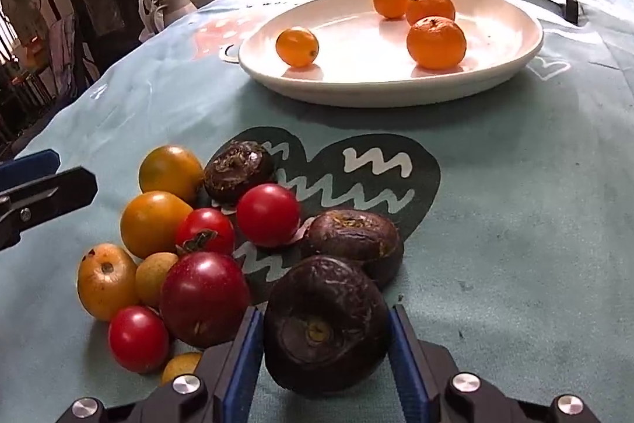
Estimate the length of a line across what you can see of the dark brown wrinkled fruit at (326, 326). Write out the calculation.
True size: about 4.5 cm
Edge pixels: (326, 256), (326, 394)
Apparent size = 394 - 256 = 138 px
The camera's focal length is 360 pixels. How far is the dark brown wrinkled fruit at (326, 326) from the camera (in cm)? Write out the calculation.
Distance from the camera = focal length * true size / apparent size = 360 * 4.5 / 138 = 11.7 cm
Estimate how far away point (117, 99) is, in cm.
34.1
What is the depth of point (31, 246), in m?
0.22
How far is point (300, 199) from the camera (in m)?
0.19
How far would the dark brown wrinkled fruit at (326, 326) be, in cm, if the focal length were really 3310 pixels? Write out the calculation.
Distance from the camera = focal length * true size / apparent size = 3310 * 4.5 / 138 = 107.9 cm
